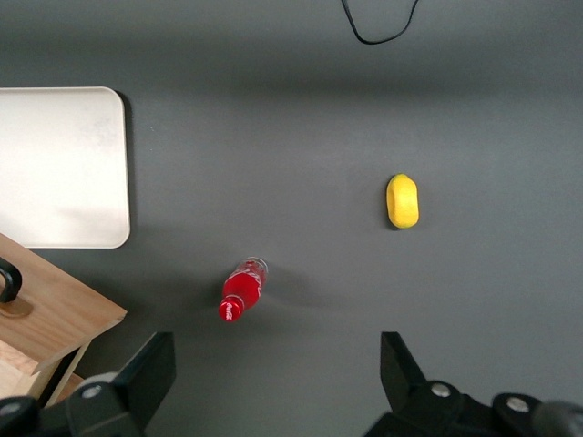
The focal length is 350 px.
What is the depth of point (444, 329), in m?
0.609
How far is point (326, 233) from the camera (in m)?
0.597
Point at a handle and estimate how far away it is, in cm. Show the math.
Location: (13, 278)
Opposite edges: (10, 264), (10, 301)
Size in pixels = 301 - 264 = 37 px
True size: about 3.6 cm
Depth = focal length * true size / size in pixels = 350 * 3.6 / 37 = 34.1 cm
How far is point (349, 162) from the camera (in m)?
0.585
